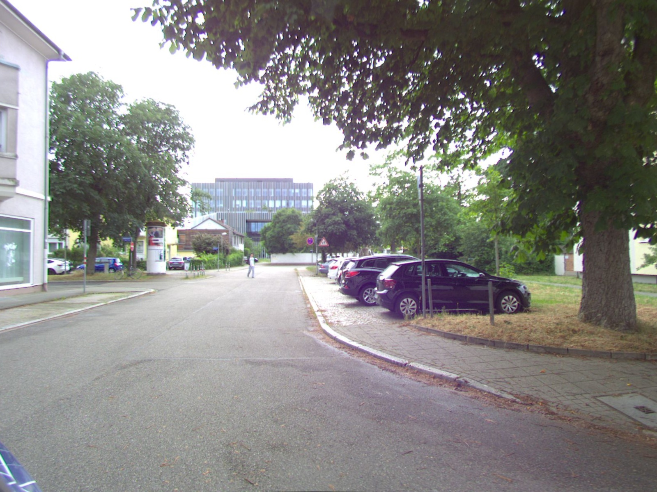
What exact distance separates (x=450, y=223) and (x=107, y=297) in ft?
61.7

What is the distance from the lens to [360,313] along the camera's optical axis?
11282mm

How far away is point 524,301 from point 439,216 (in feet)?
50.4

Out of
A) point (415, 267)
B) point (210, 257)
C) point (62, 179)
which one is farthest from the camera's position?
point (210, 257)

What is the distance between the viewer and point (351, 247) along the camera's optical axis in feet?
147

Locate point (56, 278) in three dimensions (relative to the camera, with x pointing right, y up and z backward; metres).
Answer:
(-18.88, -2.18, -27.96)

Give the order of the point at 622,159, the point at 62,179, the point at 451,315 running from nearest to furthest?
the point at 622,159 < the point at 451,315 < the point at 62,179

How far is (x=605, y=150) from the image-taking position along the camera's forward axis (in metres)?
5.87

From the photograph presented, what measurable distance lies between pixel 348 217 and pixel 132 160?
16325mm

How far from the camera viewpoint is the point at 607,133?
5742mm

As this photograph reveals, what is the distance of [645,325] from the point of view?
665 centimetres

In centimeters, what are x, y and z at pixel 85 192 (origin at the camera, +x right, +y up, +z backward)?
(-1491, 317, -2475)

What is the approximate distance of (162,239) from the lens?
31.4m

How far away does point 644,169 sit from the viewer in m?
5.44

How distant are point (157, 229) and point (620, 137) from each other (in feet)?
100

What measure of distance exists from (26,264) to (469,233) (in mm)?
29117

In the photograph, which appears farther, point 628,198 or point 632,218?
point 632,218

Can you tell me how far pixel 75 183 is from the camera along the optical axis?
24320 mm

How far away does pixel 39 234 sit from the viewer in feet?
55.3

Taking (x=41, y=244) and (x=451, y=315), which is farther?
(x=41, y=244)

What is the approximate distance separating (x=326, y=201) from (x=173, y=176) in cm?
1246

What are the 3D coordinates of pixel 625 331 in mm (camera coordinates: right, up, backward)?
(4589, -1293, -6451)

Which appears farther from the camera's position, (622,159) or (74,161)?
(74,161)
